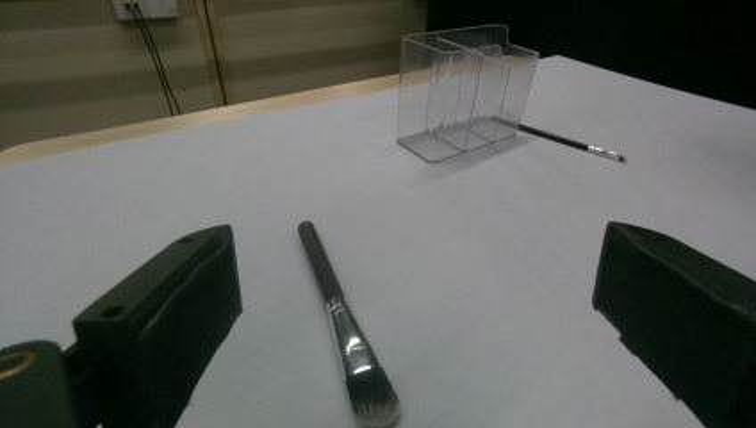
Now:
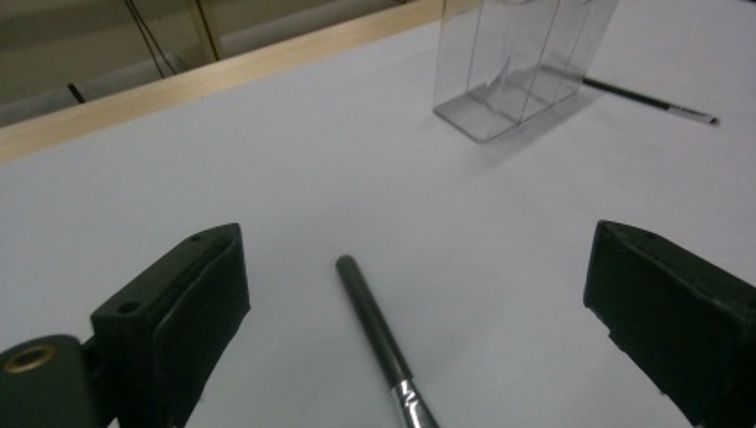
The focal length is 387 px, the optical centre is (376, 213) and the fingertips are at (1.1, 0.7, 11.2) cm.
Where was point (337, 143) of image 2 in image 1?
[314, 158]
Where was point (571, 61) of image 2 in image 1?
[503, 106]
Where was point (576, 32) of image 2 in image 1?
[504, 84]
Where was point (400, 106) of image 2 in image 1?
[370, 138]
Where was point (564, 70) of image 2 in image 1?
[502, 117]
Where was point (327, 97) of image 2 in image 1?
[310, 129]
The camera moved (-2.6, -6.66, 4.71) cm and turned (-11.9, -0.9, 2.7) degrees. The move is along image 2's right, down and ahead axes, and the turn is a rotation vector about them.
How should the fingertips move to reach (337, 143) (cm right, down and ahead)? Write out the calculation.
Same point in image 1: (314, 158)
Lens distortion: small
With the camera's turn undone = (314, 158) rotated by (11.9, 0.9, -2.7) degrees = (313, 76)
Disparity in y = 76 - 143 = -67 px
Pixels from centre = 76 - 213 = -137 px
Depth = (focal length * move down - pixels from centre * move ahead) / disparity = (387 * (-6.66) - (-137) * 4.71) / (-67) = (-2577.42 - (-645.27)) / (-67) = -1932.15 / (-67) = 28.8 cm
Right of the camera = (x - centre x) * depth / focal length = (337 - 376) * 28.8 / 387 = -2.9 cm
Down from the camera = (y - centre y) * depth / focal length = (143 - 213) * 28.8 / 387 = -5.2 cm
From the fingertips = (right, down, depth) - fingertips = (-2.9, -5.2, 28.8) - (1.1, 0.7, 11.2) = (-4.0, -5.9, 17.6) cm
Between the fingers? no
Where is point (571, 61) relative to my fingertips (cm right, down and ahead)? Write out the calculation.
Same point in image 1: (503, 106)
Lens distortion: small
With the camera's turn undone = (503, 106) rotated by (11.9, 0.9, -2.7) degrees = (514, 5)
Disparity in x = 514 - 571 = -57 px
Pixels from centre = 514 - 376 = 138 px
Depth = (focal length * move right - pixels from centre * move ahead) / disparity = (387 * (-2.6) - 138 * 4.71) / (-57) = (-1006.2 - 649.98) / (-57) = -1656.18 / (-57) = 29.1 cm
Right of the camera ~ 14.8 cm
Down from the camera ~ -11.6 cm
From the fingertips = (right, down, depth) - fingertips = (14.8, -11.6, 29.1) - (1.1, 0.7, 11.2) = (13.7, -12.3, 17.9) cm
Between the fingers? no
